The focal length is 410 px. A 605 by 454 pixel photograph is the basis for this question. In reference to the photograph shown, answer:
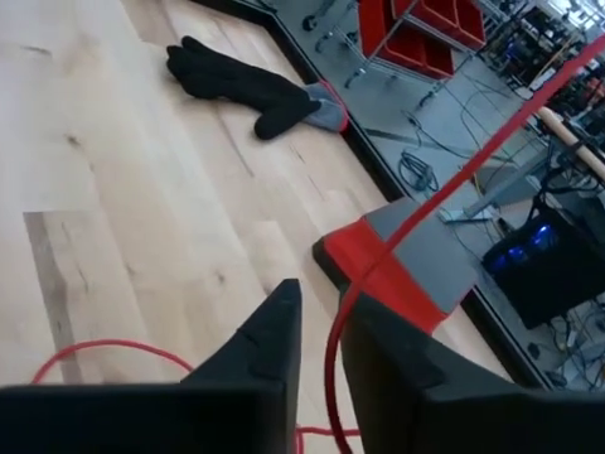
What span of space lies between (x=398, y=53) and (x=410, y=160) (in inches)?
33.90

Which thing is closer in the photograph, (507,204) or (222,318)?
(222,318)

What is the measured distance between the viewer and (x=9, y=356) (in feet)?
0.558

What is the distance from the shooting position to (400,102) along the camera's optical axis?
3.427 metres

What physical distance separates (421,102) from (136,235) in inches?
154.27

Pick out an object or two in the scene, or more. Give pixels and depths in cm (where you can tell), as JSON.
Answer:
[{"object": "black glove", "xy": [243, 82], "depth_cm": 41.8}, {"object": "thin red cord", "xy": [470, 164]}]

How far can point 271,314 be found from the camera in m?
0.082

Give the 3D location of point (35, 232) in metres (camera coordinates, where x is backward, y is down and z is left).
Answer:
(-0.210, 0.003, 0.143)

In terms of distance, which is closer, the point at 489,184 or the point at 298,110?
the point at 298,110

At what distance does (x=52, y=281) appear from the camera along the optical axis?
200 mm

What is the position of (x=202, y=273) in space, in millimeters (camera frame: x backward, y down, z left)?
(-258, 29, 64)

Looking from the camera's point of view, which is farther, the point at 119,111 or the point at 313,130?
the point at 313,130

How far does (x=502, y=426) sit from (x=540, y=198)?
102.17 inches

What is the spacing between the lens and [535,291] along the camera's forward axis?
221.8cm

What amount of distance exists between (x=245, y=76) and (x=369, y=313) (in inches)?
15.38

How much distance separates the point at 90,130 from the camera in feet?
0.908

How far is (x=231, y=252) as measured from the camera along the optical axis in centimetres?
28.3

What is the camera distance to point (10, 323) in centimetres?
17.8
